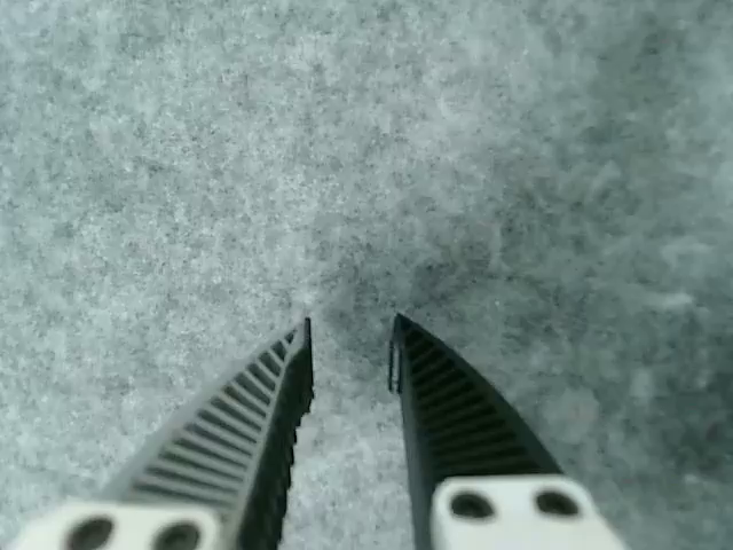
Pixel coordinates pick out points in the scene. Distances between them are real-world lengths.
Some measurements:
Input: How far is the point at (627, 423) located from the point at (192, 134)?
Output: 12.1 cm
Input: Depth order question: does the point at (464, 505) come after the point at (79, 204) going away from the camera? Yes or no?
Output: No
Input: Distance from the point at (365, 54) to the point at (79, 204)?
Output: 9.0 cm
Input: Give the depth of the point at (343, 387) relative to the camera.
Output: 12.3 cm
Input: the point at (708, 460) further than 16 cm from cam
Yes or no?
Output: No
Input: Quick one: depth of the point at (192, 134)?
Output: 13.4 cm
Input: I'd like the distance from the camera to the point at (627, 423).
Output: 10.9 cm
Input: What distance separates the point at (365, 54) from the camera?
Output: 11.6 cm
